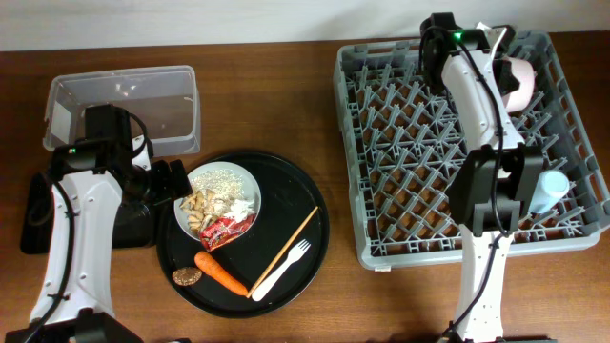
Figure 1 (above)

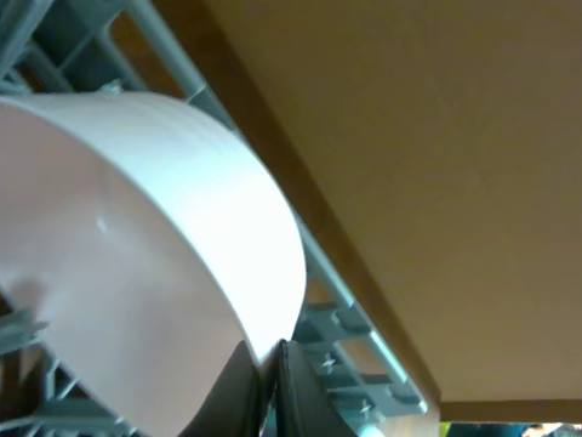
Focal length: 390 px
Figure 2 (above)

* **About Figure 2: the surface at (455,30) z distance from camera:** 38.3 centimetres
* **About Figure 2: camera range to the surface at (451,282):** 53.9 centimetres
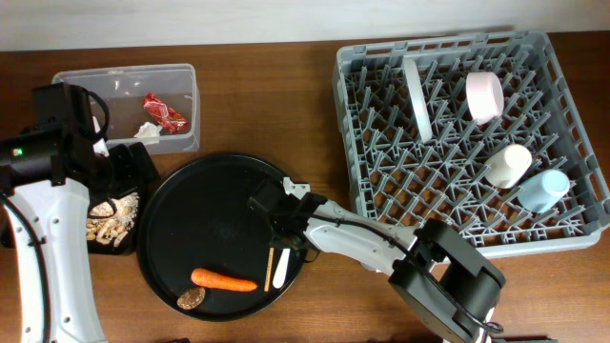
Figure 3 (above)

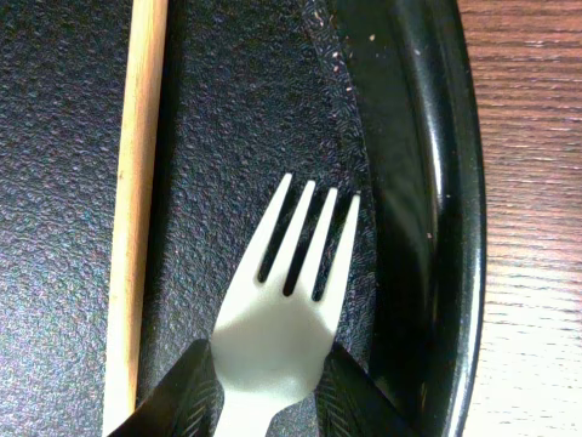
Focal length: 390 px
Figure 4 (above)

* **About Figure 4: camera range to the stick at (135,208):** 8.9 centimetres
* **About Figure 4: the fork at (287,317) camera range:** 8.9 centimetres
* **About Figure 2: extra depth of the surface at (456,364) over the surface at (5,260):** 48.3 centimetres
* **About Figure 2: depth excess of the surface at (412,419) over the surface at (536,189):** 10.4 centimetres
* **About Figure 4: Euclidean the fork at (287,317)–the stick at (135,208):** 4.3 centimetres
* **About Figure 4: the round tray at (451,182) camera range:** 7.7 centimetres
